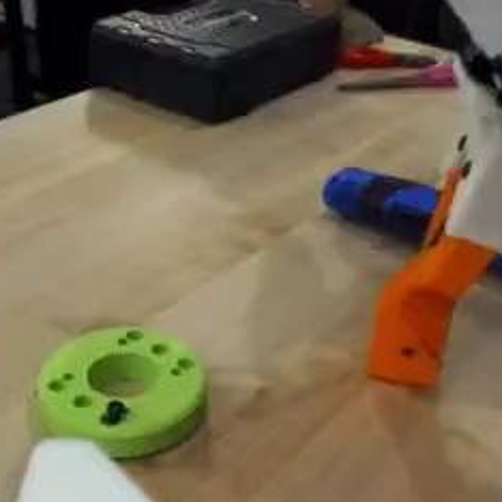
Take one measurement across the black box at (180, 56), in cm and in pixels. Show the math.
True size ≈ 26.4 cm
Edges: (91, 56), (335, 56)
Size in pixels = 335 - 91 = 244 px
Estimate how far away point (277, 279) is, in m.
0.53
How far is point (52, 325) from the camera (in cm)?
48.0
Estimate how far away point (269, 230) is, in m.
0.59
